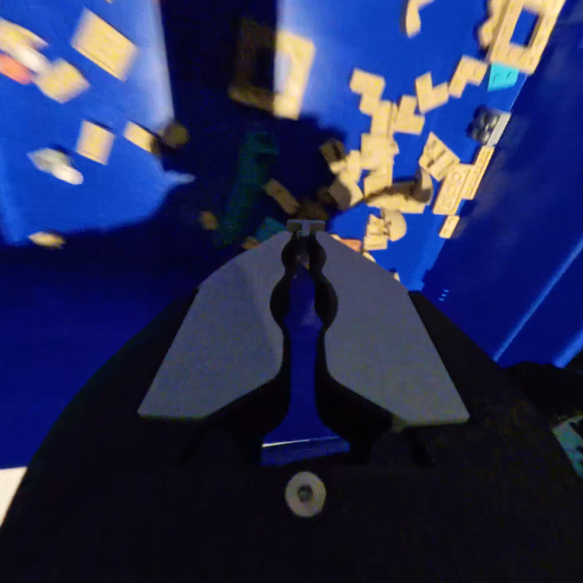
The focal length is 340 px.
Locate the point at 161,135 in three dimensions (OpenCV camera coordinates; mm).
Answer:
(-61, -74, 157)

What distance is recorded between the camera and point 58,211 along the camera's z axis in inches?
6.91

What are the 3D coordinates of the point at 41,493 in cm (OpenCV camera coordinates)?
(-3.8, 3.1, 5.7)

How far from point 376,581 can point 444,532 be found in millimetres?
11

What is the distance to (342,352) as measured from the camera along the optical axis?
0.078 m

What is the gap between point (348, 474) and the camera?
0.178ft

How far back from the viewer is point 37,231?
7.09 inches

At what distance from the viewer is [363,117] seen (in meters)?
0.170

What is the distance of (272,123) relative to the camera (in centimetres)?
16.5

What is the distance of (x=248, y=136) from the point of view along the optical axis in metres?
0.156

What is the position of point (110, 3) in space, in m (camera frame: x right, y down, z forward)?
(-0.071, -0.113, 0.125)

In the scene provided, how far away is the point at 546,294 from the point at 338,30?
0.540 ft

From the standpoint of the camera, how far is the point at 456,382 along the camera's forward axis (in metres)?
0.072

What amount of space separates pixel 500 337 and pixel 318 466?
183 mm

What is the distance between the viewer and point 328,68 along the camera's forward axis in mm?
152
